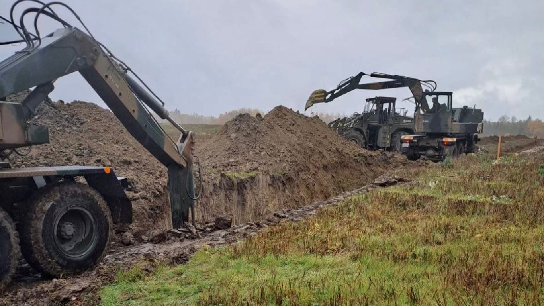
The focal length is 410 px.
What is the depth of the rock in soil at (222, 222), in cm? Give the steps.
Edges: (214, 222), (232, 222)
Physical size ~ 33.0 cm
Apparent size = 232 - 214 = 18 px
Depth = focal length * physical size / apparent size = 410 * 33.0 / 18 = 751.7 cm
